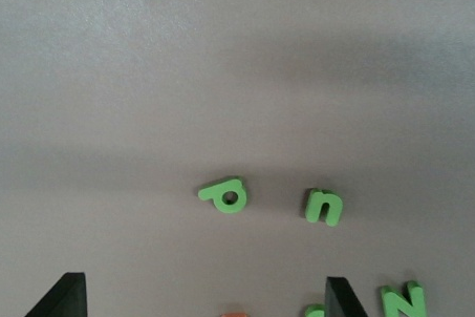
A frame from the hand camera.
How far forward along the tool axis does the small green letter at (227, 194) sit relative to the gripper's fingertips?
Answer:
About 0.137m.
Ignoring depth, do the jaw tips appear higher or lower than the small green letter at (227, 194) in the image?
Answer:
Lower.
